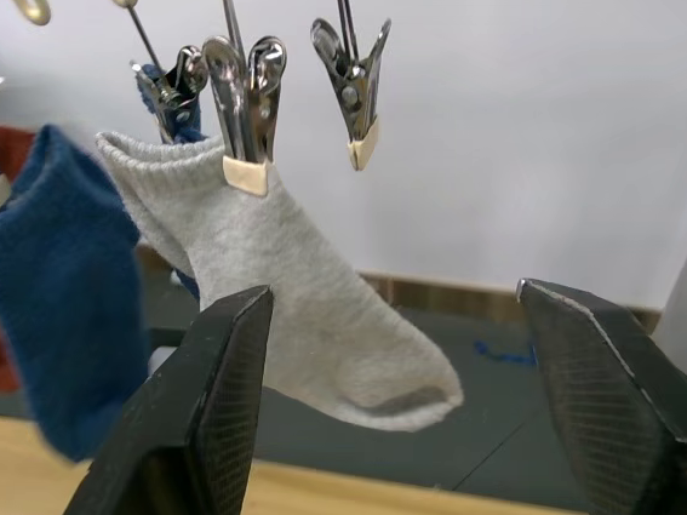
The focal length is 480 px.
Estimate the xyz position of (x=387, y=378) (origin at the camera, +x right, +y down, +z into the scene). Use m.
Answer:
(0.019, 0.053, 0.208)

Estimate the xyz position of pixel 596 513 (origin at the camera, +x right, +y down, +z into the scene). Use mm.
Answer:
(40, 40, 73)

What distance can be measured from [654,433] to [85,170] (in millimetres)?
296

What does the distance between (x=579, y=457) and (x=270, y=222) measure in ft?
0.448

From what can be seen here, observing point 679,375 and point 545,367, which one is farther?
point 545,367

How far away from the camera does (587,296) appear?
0.086 meters

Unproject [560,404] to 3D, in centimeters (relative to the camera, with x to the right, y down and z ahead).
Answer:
(3.9, 2.7, 8.5)

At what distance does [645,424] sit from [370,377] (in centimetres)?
15.3

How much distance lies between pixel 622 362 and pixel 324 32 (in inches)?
6.39

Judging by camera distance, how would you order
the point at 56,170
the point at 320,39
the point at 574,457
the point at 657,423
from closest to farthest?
the point at 657,423 → the point at 574,457 → the point at 320,39 → the point at 56,170

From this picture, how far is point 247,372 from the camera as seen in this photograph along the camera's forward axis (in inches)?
3.24

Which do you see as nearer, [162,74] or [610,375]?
[610,375]

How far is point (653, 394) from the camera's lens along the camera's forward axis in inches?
2.44

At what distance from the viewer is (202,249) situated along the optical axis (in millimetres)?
202

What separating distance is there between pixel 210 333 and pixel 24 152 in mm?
262

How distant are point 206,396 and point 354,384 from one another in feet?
0.503

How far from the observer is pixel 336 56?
0.643ft

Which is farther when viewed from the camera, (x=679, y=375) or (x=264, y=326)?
(x=264, y=326)

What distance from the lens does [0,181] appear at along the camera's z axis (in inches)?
9.51

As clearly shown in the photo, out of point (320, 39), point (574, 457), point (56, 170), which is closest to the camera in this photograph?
point (574, 457)

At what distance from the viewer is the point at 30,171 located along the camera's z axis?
0.251m

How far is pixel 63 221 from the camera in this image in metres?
0.264

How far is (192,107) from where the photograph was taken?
0.233 metres
